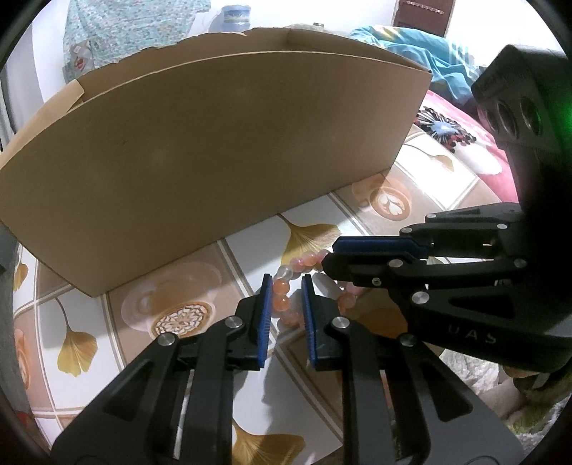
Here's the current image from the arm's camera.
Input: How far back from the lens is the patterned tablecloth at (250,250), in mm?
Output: 143 millimetres
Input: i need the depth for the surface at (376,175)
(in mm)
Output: 202 millimetres
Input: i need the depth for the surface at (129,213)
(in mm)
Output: 83 millimetres
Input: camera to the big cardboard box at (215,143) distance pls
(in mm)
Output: 84 millimetres
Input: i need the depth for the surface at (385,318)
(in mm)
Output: 123 millimetres
